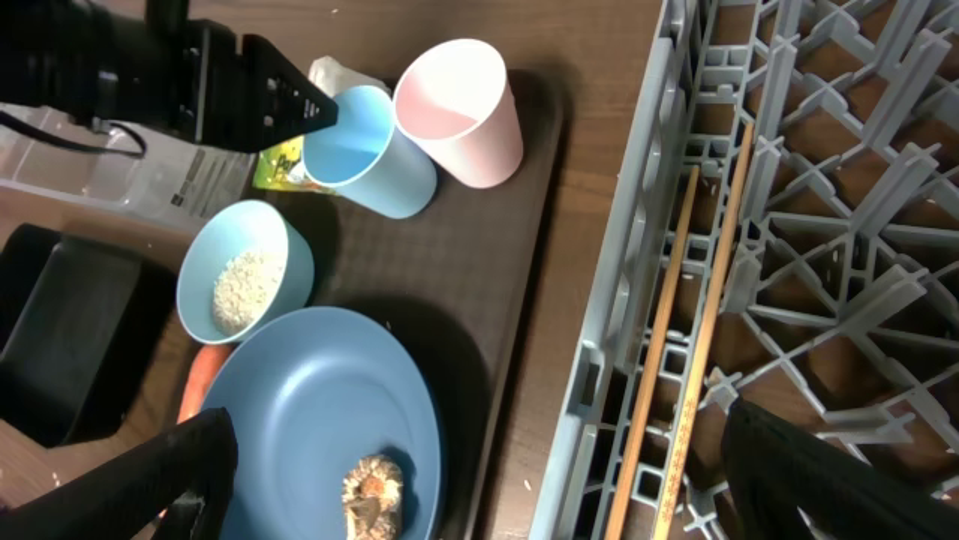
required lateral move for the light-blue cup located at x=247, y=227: left
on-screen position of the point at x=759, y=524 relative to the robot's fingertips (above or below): below
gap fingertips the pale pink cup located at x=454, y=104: 11 in
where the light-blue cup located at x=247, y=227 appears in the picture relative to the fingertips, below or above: above
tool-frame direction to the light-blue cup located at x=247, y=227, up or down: down
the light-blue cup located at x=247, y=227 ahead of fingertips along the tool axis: 13 in
